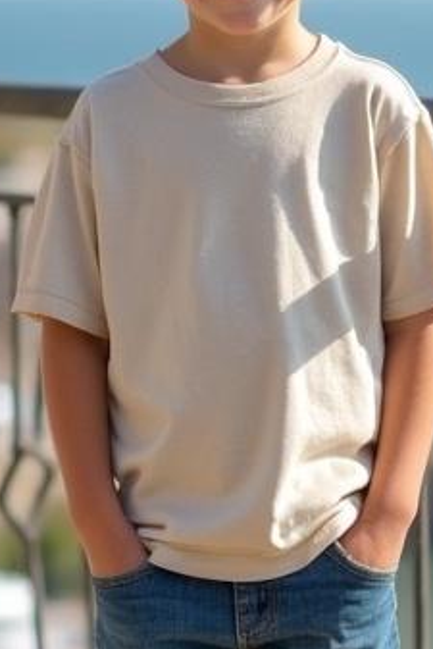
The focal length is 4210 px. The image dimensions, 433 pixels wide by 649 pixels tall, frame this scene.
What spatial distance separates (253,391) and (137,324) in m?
0.16

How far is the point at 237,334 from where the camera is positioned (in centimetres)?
421

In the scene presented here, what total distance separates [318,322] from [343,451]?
0.15 m

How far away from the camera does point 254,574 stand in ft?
13.9

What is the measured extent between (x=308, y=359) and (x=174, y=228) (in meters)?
0.19

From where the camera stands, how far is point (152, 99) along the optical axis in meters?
4.29

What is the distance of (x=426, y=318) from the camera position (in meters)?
4.36

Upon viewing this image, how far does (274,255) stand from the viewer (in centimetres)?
422

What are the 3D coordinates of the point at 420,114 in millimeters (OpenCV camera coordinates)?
(210, -215, 4325)

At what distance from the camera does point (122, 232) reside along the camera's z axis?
169 inches

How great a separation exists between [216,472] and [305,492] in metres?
0.09

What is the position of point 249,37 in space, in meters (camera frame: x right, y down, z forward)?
(0.03, -0.29, 4.27)

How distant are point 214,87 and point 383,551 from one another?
0.50m

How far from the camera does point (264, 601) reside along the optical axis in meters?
4.26

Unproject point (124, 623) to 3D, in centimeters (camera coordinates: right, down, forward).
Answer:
(-9, 31, 432)

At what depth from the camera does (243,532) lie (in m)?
4.20

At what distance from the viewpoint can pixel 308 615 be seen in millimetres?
4266

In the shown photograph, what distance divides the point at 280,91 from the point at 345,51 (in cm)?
14
